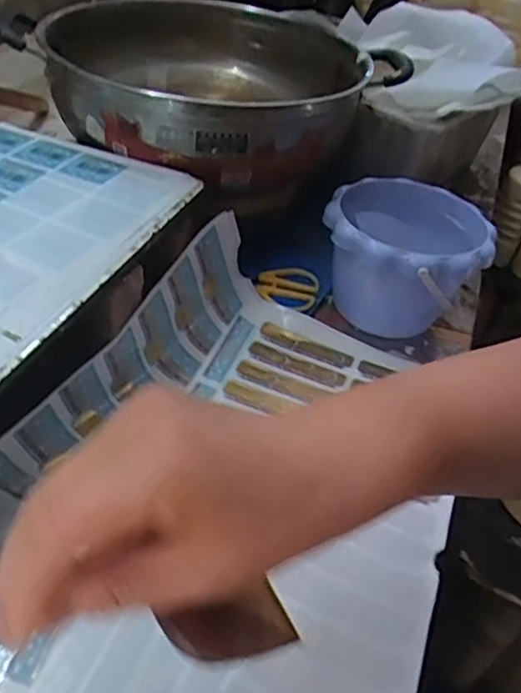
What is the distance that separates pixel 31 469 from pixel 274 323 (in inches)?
10.53

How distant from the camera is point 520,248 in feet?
4.291

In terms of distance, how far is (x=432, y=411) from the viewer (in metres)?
0.278

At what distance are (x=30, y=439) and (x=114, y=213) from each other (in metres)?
0.182

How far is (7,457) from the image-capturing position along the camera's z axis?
0.436 m

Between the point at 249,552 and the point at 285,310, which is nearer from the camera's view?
the point at 249,552

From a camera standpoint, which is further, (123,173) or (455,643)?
(455,643)

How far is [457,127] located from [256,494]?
2.103 ft

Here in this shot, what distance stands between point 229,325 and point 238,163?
14.9cm

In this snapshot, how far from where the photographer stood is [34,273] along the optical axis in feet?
1.387

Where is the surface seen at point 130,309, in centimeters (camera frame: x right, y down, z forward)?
(-9.7, -2.8, 46.8)

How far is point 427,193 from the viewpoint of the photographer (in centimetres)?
63.0

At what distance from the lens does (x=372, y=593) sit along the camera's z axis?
42.1cm

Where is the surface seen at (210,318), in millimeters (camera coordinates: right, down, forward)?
(-46, -26, 578)

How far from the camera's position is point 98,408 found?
49.4 centimetres

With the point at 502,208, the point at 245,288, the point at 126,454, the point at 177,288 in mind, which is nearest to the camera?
the point at 126,454

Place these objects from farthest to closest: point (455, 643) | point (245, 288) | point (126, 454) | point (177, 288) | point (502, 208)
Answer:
point (502, 208) > point (455, 643) > point (245, 288) > point (177, 288) > point (126, 454)

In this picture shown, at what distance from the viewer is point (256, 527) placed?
0.211m

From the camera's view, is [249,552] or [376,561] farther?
[376,561]

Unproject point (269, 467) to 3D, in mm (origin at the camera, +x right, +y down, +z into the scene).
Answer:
(3, 41, 210)

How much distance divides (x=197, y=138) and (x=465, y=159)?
42.0cm

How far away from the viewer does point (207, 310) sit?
572 millimetres

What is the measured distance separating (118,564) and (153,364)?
13.14 inches
